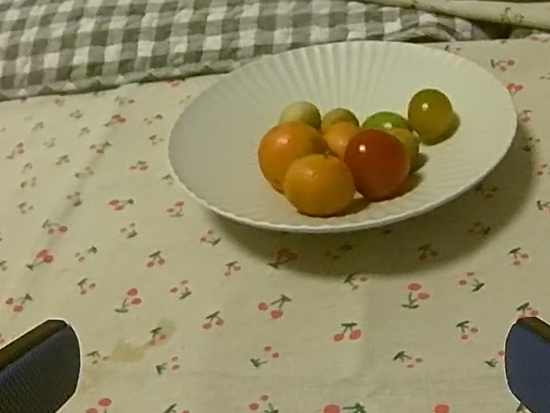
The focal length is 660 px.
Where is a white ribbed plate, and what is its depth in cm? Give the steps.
Position in the image: (479, 95)
Endpoints: (169, 162), (516, 112)
Span in the image = √((516 − 169)² + (162 − 112)²) = 351 px
Physical span ≈ 20.9 cm
Distance = focal length × physical span / span in the image = 660 × 20.9 / 351 = 39.3 cm
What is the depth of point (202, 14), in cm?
57.1
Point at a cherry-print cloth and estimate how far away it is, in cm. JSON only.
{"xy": [205, 263], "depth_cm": 36.4}
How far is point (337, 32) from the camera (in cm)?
53.8
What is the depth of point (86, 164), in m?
0.468
